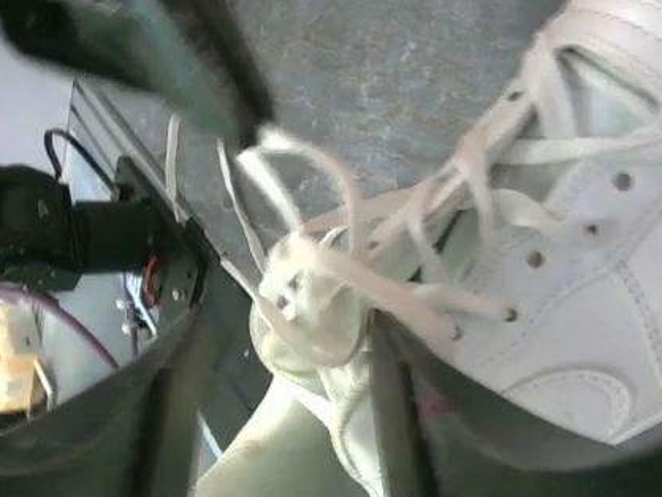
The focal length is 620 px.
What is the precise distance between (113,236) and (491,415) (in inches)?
17.41

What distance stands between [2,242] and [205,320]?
0.495 ft

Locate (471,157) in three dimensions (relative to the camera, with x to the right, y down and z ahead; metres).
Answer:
(0.034, -0.023, 0.155)

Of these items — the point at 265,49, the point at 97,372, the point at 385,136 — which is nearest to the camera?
the point at 385,136

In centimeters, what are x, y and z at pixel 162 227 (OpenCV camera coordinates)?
(-13.7, -1.7, 49.7)

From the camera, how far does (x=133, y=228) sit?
1.618 ft

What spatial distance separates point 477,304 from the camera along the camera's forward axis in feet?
0.492

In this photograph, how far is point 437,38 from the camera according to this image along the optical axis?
274 mm

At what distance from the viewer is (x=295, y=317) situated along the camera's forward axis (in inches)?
6.54

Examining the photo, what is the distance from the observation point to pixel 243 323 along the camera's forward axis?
0.414 m

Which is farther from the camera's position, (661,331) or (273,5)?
(273,5)

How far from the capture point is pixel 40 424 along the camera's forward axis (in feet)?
0.266

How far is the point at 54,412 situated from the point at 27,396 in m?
0.973

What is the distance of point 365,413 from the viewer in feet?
0.510

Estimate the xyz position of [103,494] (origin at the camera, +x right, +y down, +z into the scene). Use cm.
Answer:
(-2.6, 2.8, 6.9)

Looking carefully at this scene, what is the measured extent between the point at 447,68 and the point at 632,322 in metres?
0.155

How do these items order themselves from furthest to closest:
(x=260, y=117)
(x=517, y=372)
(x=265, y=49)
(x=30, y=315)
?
1. (x=30, y=315)
2. (x=265, y=49)
3. (x=517, y=372)
4. (x=260, y=117)

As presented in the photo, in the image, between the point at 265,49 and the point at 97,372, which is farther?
the point at 97,372

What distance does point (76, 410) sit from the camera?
8.6cm

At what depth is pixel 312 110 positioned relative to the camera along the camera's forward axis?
35.0 centimetres

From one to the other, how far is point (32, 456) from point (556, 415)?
0.131m

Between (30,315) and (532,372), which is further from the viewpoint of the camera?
(30,315)

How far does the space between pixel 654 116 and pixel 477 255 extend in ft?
0.160
